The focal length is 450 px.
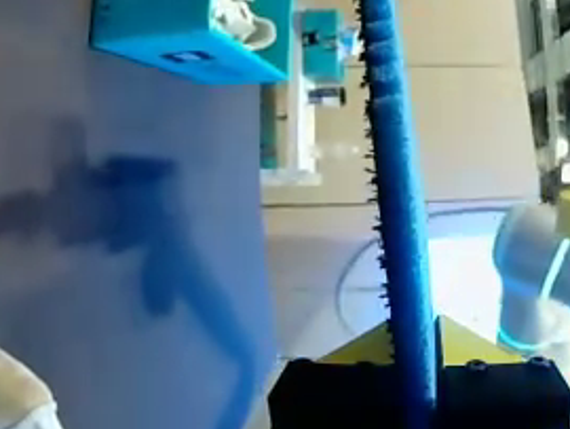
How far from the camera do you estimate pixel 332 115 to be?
2.348m

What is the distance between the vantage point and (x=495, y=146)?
2.184 meters

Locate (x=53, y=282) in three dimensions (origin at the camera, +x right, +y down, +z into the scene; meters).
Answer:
(-0.217, 0.067, 0.371)

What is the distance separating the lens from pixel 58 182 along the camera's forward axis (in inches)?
14.98

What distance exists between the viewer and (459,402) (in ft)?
0.212

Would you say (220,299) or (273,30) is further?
(220,299)

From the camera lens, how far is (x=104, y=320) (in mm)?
446

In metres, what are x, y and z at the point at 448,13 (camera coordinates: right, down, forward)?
(0.911, -1.167, 2.275)

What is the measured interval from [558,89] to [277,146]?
16.511 feet

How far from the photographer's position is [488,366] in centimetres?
7.0

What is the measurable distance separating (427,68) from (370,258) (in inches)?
42.89

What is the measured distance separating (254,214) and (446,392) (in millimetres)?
956

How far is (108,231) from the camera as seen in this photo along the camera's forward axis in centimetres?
46.6

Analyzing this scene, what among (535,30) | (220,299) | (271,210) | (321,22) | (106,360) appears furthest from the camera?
(535,30)

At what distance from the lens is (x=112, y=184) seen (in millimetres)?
475

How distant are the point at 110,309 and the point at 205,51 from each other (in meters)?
0.296

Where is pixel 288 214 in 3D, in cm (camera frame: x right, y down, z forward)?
(1.6, 0.0, 236.6)

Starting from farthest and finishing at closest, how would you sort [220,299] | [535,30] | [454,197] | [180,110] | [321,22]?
[535,30] > [454,197] > [321,22] > [220,299] > [180,110]

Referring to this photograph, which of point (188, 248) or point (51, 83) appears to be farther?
point (188, 248)

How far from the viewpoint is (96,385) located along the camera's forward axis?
16.24 inches

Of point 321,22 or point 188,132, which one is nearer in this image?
point 188,132

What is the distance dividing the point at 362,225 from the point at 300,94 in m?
0.795

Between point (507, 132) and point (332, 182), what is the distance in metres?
1.002
